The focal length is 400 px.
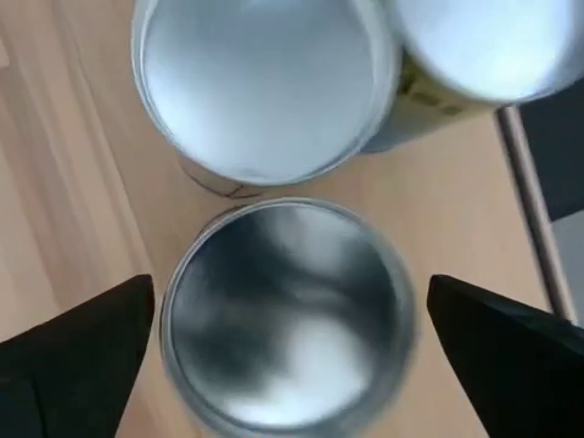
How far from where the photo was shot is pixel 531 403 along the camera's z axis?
76 millimetres

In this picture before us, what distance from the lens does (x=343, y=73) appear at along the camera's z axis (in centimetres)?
10.2

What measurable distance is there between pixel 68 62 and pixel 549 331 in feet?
0.836

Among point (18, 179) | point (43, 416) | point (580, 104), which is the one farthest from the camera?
point (580, 104)

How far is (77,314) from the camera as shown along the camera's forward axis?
0.247ft

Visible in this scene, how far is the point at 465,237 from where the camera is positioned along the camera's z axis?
0.222 meters

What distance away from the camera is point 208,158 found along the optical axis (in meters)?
0.095

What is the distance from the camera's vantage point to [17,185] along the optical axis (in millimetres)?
215

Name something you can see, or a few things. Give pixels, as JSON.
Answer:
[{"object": "red-and-yellow corn can", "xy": [287, 309]}]

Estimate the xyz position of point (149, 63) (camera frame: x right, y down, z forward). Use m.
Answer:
(-0.035, -0.037, 0.093)

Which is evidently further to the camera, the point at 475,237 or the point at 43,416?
the point at 475,237

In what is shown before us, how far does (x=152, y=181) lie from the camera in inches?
9.01

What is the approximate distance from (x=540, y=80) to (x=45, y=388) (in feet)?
0.444

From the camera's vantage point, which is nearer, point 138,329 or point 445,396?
point 138,329

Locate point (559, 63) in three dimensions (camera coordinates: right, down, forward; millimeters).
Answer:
(73, -43, 113)

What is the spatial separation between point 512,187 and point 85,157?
0.244 metres

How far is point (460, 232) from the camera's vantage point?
22.1cm

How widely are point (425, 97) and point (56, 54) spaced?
21.1 centimetres
